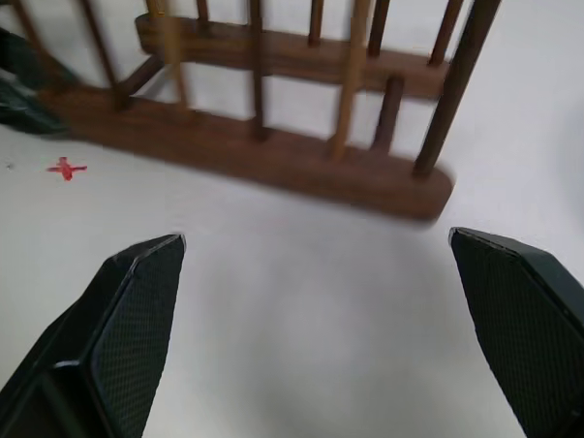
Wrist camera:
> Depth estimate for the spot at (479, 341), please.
I'd estimate 0.089m.
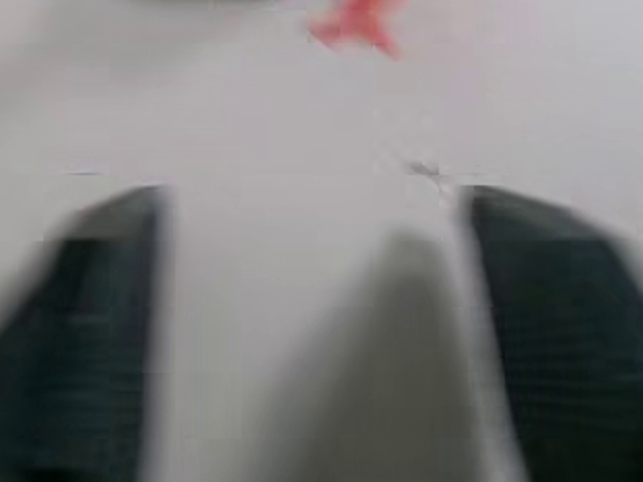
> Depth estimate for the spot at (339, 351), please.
I'd estimate 0.101m.
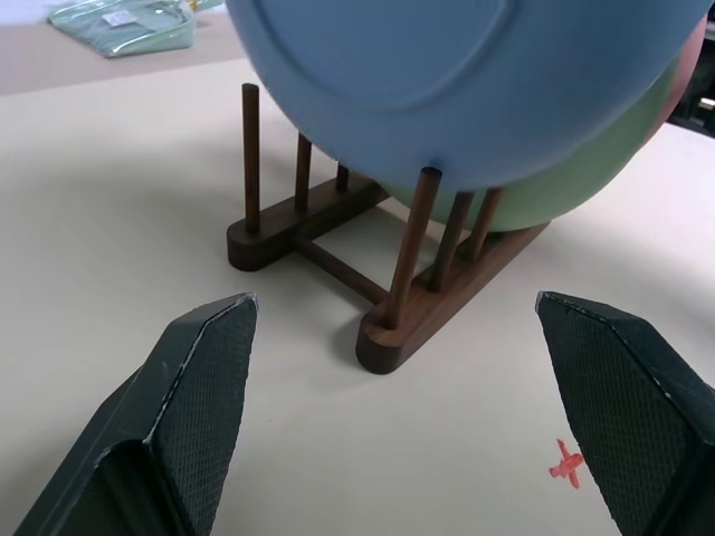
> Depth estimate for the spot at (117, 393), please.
I'd estimate 0.063m.
